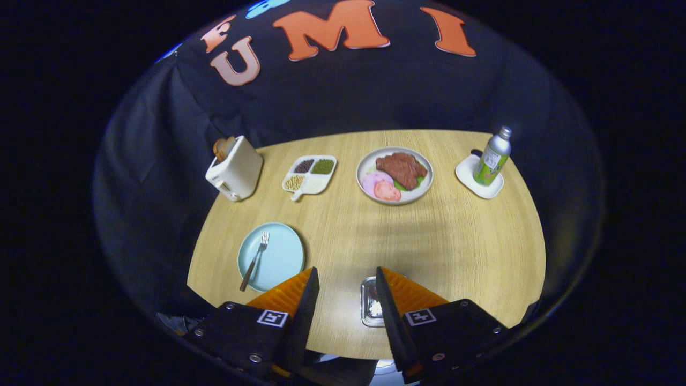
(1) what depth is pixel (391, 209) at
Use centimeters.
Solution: roughly 39.9 centimeters
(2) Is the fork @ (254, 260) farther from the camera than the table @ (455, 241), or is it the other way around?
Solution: the fork
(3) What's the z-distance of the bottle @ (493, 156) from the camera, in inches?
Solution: roughly 10.7 inches
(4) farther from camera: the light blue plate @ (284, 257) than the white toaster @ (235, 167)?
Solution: no
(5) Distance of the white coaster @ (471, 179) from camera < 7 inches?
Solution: no
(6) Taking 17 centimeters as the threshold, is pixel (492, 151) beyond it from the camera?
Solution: yes
